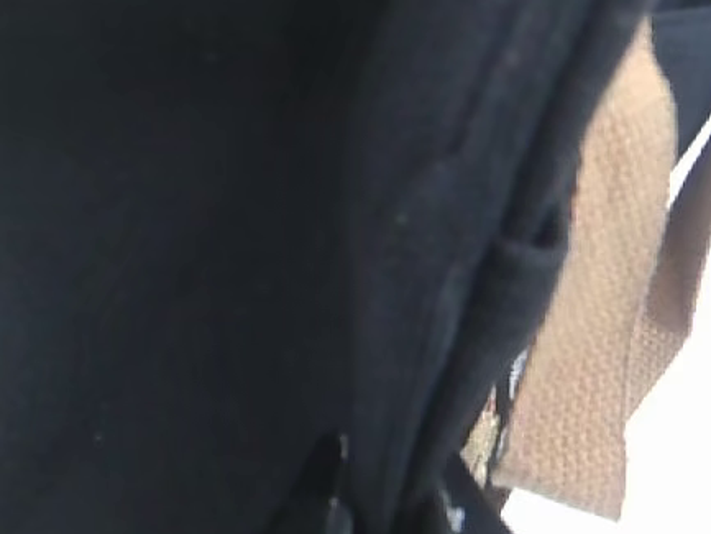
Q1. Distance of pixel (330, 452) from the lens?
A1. 110 mm

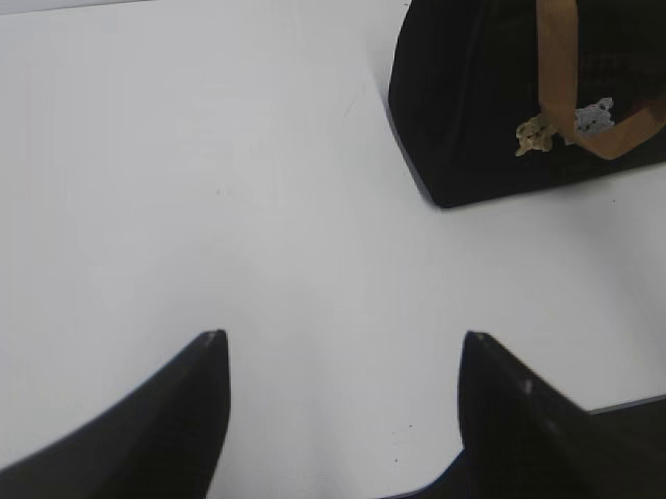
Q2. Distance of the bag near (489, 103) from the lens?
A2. 339 mm

